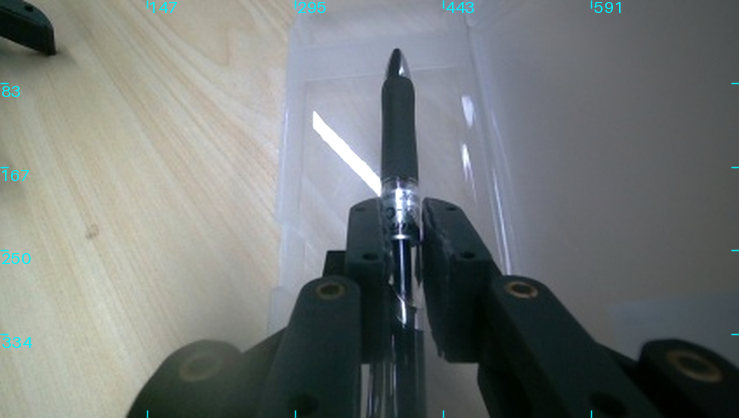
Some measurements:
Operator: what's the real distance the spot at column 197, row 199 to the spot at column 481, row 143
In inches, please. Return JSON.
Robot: {"answer_in": 4.5}
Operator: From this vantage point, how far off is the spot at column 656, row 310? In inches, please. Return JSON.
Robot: {"answer_in": 4.7}
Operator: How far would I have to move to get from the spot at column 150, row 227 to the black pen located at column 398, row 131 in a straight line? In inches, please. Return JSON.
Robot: {"answer_in": 4.3}
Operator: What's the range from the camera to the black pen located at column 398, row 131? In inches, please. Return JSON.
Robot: {"answer_in": 4.2}
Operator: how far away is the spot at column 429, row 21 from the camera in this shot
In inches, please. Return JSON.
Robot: {"answer_in": 6.9}
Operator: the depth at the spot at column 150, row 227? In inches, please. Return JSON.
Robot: {"answer_in": 5.9}
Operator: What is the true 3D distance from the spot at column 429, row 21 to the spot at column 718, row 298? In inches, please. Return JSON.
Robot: {"answer_in": 6.0}
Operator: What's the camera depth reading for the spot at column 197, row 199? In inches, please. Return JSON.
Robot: {"answer_in": 6.0}
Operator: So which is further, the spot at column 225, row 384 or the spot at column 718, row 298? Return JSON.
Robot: {"answer": "spot at column 718, row 298"}
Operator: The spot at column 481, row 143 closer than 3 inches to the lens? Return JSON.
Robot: {"answer": false}
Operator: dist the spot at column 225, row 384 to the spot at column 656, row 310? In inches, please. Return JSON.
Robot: {"answer_in": 5.1}
